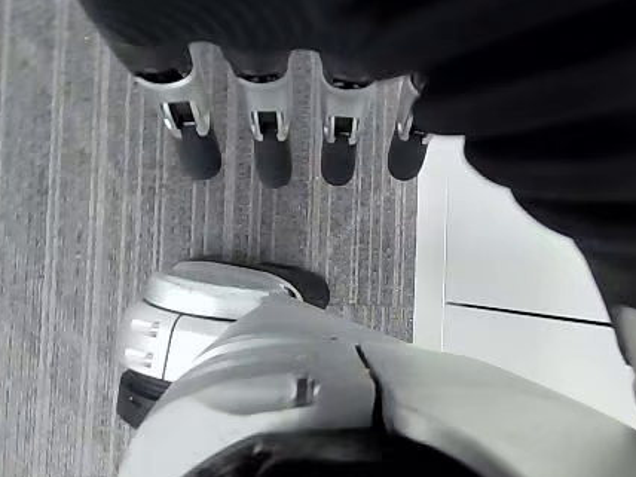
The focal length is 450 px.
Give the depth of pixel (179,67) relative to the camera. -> about 4.7 inches
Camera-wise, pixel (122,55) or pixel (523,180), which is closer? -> pixel (523,180)
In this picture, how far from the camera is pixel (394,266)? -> about 26.5 inches
